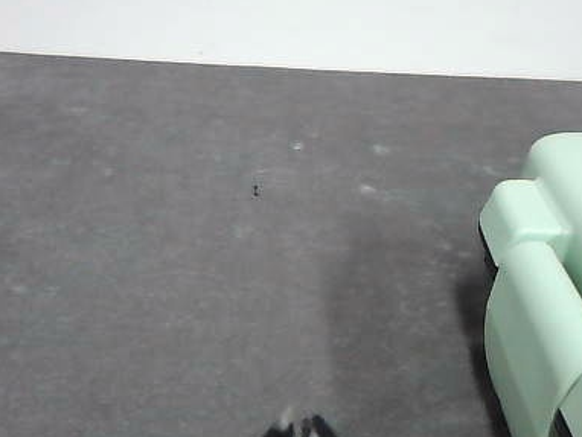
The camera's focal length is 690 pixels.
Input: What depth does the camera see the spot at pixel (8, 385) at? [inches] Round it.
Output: 12 inches
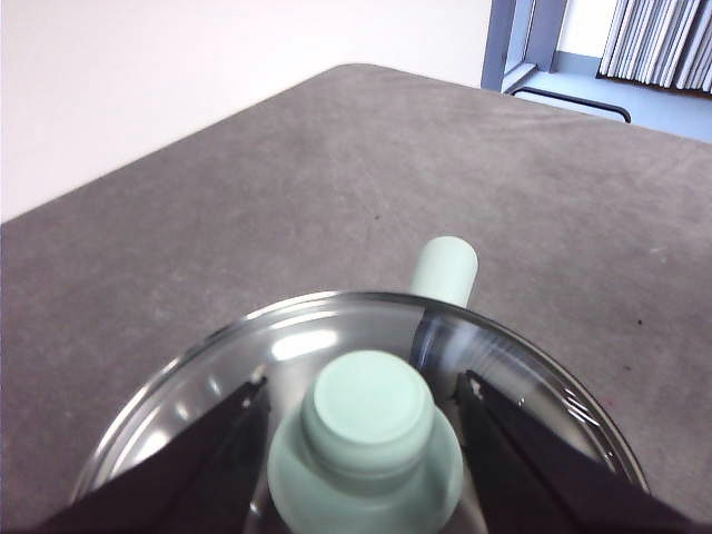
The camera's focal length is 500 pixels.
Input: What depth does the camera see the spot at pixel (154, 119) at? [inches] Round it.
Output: 23 inches
